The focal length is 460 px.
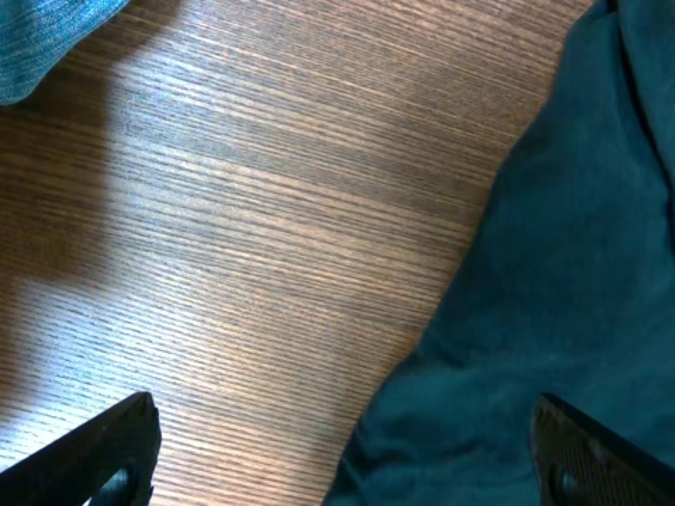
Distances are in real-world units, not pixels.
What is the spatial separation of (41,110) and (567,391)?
205 mm

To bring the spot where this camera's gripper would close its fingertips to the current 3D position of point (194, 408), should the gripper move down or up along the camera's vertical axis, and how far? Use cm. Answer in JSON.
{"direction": "down", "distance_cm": 2.2}

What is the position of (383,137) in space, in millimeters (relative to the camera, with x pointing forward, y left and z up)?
(150, -15, 38)

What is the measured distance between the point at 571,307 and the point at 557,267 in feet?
0.053

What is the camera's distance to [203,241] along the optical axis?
0.500 ft

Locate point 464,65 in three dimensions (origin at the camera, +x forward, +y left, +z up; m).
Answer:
(0.147, -0.041, 0.061)

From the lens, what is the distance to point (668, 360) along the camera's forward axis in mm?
173

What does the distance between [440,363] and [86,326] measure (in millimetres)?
123

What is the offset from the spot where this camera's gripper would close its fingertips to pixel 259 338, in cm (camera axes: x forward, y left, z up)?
(6.7, 2.9, 0.4)

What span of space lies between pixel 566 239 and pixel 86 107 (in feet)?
0.531

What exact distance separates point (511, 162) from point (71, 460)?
0.145m

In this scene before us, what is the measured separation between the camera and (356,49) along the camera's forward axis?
0.143m

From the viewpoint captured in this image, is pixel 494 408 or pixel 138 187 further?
pixel 494 408

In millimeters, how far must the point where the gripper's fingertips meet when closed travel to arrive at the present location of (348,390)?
76

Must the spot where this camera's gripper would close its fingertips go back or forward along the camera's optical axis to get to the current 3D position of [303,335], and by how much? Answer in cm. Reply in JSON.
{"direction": "forward", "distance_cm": 6.8}

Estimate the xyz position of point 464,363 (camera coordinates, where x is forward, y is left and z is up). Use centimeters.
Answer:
(16.3, -4.6, -4.0)

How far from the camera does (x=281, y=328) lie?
0.162m

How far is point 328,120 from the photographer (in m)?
0.147

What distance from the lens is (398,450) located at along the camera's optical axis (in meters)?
0.170

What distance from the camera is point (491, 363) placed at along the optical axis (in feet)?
0.537

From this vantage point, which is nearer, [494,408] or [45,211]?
[45,211]

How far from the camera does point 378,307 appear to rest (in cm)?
16.3

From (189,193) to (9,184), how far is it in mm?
55

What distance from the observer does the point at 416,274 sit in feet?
0.531
